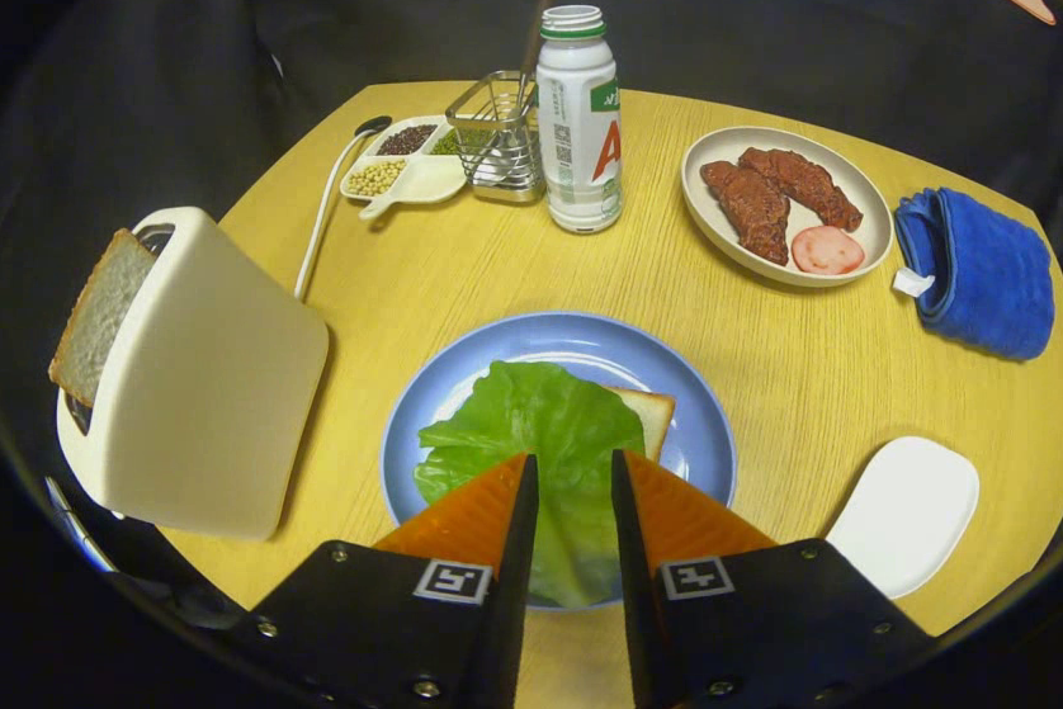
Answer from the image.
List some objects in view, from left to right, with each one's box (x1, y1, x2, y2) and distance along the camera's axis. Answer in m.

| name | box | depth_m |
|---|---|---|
| white divided dish | [340, 115, 466, 219] | 0.395 |
| blue plate | [381, 312, 737, 524] | 0.220 |
| metal wire basket | [445, 71, 544, 202] | 0.300 |
| white bottle | [535, 5, 623, 233] | 0.226 |
| bread slice | [606, 387, 676, 463] | 0.229 |
| white bowl | [681, 126, 894, 288] | 0.305 |
| brown meat patty | [700, 161, 789, 266] | 0.323 |
| brown meat patty | [740, 147, 863, 231] | 0.351 |
| tomato slice | [792, 226, 865, 275] | 0.308 |

